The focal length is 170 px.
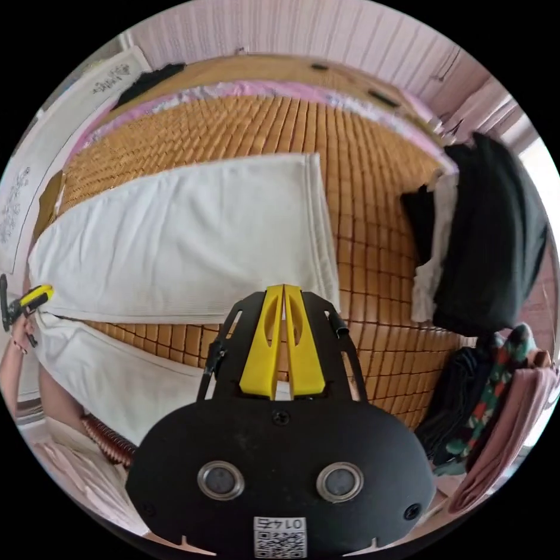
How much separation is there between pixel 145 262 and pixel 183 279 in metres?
0.086

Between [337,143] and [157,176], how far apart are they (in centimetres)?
38.4

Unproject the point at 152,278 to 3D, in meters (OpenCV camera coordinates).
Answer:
(-0.200, -0.004, 0.218)

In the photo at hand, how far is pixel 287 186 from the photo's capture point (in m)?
0.242

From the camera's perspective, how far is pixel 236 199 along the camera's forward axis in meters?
0.238

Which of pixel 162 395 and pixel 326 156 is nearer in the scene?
pixel 162 395

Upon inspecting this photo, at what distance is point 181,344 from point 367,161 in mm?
490

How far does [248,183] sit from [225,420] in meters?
0.285

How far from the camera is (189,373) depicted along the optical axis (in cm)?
19.9

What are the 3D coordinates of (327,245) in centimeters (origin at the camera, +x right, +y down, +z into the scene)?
(6.7, -4.9, 22.8)

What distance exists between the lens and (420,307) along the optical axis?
223 mm

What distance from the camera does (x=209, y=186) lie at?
0.241 metres

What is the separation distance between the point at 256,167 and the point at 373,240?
0.231 m

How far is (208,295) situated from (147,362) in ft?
0.522

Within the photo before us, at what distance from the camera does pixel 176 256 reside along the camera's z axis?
0.224m

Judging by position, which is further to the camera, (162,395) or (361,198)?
(361,198)

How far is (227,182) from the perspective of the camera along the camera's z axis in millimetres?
242

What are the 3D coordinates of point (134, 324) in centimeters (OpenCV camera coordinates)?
(-24.5, 7.1, 21.0)

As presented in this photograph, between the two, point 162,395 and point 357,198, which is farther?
point 357,198

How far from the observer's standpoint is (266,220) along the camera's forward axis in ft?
0.768

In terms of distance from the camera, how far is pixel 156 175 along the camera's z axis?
0.245 meters
